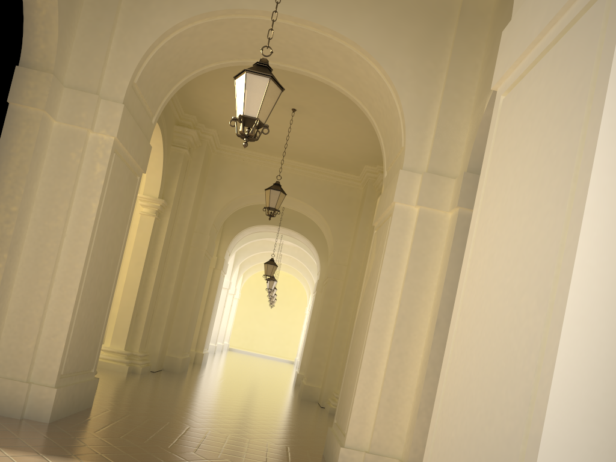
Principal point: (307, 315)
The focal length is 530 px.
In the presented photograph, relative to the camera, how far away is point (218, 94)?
38.6 ft

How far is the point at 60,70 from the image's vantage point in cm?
628

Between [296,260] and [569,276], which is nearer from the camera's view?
[569,276]

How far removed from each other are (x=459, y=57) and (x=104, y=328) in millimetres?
6113

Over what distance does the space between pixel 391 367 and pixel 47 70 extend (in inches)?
211

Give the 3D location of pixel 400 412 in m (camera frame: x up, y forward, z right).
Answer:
(-1.21, 6.51, 1.14)

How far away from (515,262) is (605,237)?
0.58 meters

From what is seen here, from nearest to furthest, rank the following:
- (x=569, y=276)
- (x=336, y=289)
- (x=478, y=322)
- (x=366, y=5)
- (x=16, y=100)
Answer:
(x=569, y=276) → (x=478, y=322) → (x=16, y=100) → (x=366, y=5) → (x=336, y=289)

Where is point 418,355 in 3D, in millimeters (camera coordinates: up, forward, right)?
(-507, 6548, 1380)

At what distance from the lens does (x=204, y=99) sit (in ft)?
40.0

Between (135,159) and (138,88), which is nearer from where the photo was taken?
(138,88)

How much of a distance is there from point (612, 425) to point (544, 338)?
0.43m

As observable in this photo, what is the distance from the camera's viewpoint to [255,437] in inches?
319

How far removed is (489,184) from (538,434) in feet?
5.97

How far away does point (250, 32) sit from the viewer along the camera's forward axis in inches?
284

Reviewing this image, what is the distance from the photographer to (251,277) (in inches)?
1641

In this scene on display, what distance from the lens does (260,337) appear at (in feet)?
136

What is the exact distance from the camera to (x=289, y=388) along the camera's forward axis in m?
17.3

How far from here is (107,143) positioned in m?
6.52

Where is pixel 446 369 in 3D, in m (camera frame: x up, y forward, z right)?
(-0.35, 3.42, 0.90)

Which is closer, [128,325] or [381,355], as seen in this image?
[381,355]

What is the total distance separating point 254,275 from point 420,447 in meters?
36.3

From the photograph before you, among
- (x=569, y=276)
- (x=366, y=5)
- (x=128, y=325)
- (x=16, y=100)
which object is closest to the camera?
(x=569, y=276)
